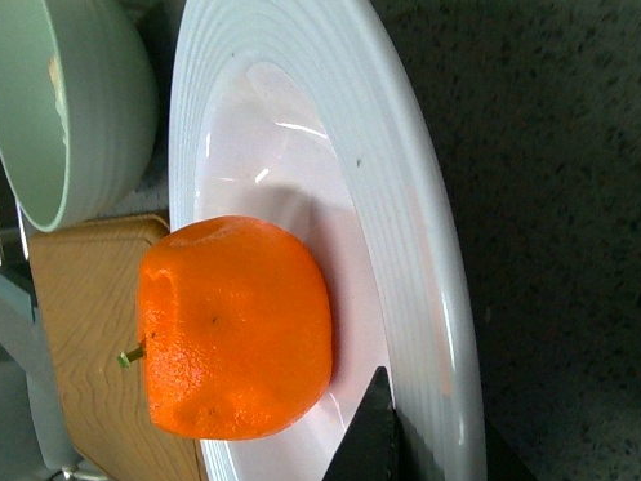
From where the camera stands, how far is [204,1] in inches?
5.86

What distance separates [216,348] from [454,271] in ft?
0.296

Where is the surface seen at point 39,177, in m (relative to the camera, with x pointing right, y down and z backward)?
(-0.172, -0.039, -0.329)

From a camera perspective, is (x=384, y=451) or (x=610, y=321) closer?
(x=384, y=451)

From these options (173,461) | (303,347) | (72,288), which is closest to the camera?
(303,347)

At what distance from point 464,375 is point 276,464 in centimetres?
15.7

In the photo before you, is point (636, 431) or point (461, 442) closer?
point (461, 442)

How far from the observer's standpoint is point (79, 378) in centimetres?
48.1

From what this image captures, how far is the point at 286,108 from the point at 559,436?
118 millimetres

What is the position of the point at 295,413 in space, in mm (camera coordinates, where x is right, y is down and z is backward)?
(-7, 51, -149)

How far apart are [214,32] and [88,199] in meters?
0.148

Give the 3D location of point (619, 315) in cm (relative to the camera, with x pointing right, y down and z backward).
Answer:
(7.1, 1.8, -11.6)

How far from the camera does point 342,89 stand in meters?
0.081

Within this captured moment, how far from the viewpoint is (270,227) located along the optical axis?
16.3 centimetres

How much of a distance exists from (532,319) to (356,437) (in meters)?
0.075

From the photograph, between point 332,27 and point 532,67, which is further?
point 532,67

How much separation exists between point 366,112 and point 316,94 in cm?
2.3

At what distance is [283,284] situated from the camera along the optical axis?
149mm

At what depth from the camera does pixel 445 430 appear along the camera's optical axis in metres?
0.066

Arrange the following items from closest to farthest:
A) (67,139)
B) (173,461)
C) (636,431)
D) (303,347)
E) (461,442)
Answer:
(461,442) < (636,431) < (303,347) < (67,139) < (173,461)

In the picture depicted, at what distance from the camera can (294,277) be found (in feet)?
0.501

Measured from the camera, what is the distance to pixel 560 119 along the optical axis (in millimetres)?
120

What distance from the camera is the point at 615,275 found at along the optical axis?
115mm
